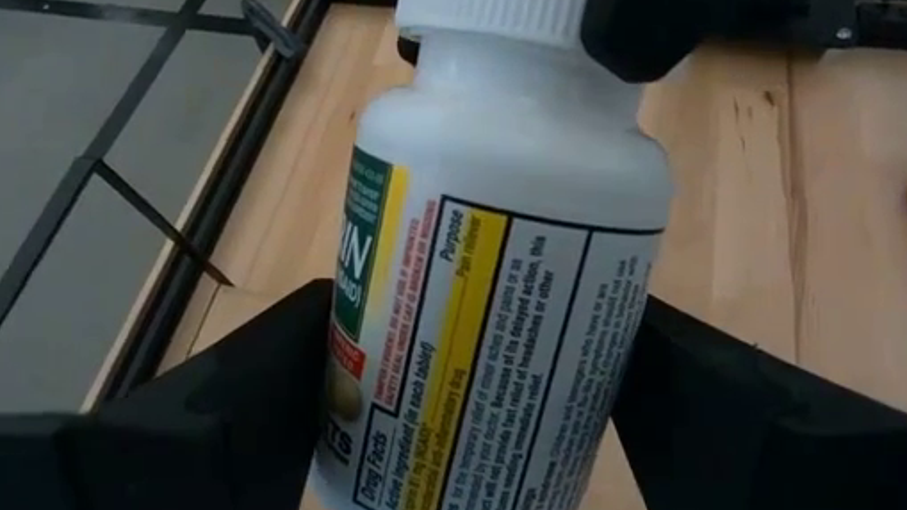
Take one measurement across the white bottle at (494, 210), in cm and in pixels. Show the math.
True size ~ 4.4 cm
Endpoints: (348, 189), (658, 234)
Size in the image = sqrt((658 - 348)**2 + (234 - 189)**2) = 313 px
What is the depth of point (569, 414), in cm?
8.1
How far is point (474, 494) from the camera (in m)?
0.08
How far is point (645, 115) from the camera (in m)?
0.43
